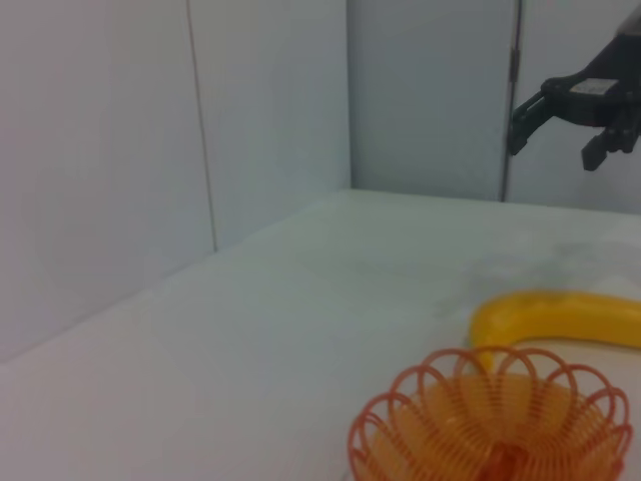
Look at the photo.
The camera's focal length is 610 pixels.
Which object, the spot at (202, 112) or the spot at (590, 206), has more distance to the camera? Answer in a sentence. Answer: The spot at (590, 206) is further.
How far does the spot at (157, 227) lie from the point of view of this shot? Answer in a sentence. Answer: Its depth is about 65.7 centimeters.
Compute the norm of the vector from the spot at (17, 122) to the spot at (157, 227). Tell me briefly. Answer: About 19.3 centimeters, straight-line.
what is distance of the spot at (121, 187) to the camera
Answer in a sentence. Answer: It's about 60.4 centimeters away.
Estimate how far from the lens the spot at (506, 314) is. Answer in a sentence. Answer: Its depth is about 49.1 centimeters.
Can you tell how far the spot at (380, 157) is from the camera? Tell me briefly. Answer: Estimated at 105.5 centimeters.
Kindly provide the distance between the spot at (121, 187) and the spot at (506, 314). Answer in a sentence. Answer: I get 37.8 centimeters.
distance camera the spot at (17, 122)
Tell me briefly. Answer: 49.7 centimeters or so.
